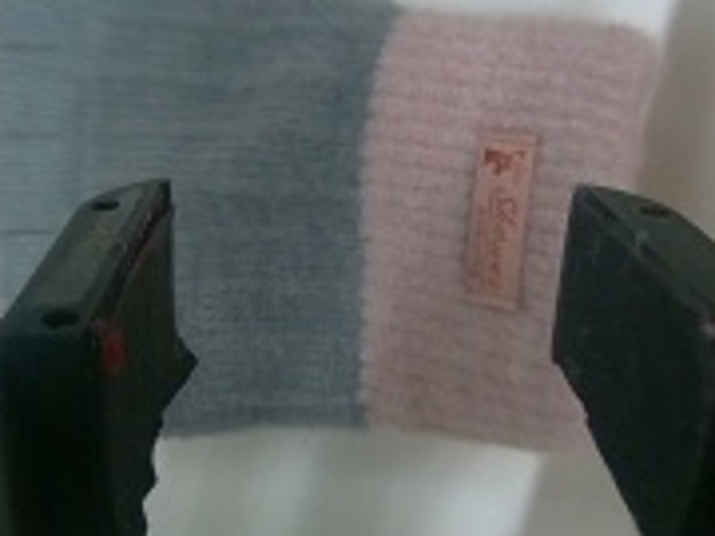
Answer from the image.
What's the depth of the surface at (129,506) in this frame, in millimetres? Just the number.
84
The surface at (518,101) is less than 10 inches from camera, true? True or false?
True
